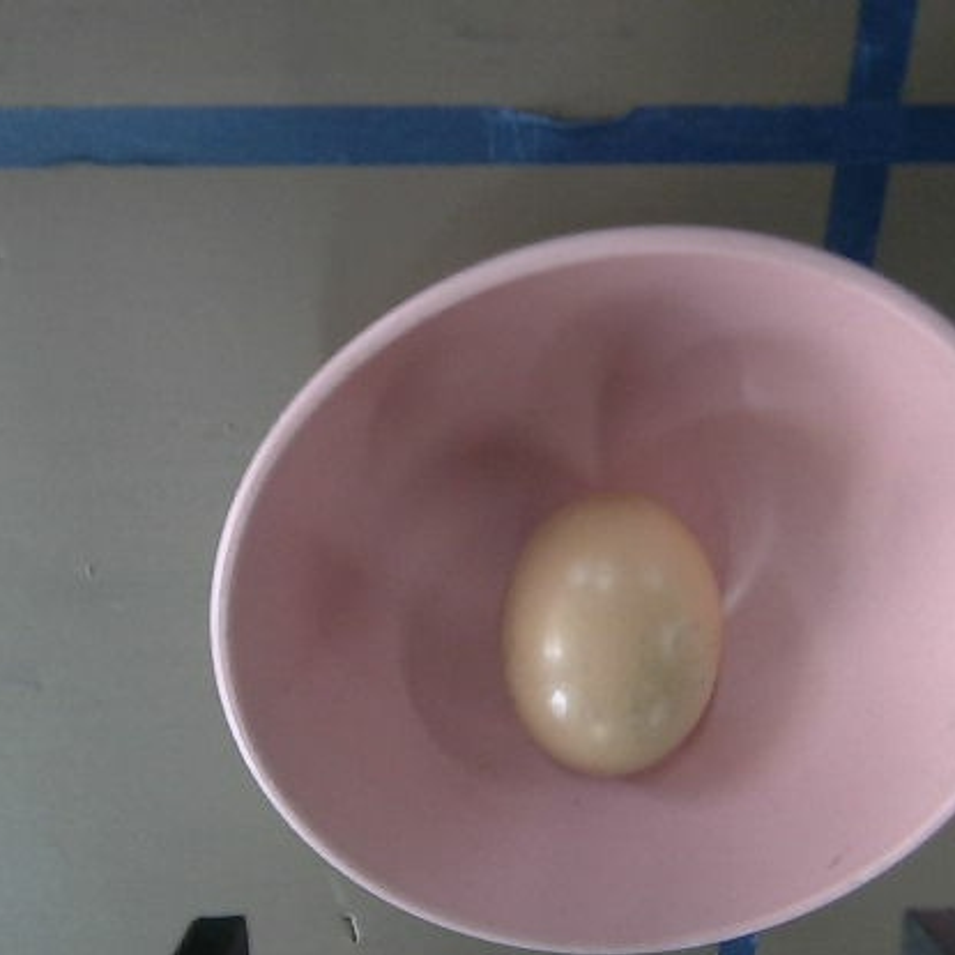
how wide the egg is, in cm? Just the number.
4.1

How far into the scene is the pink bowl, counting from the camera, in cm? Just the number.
19.9

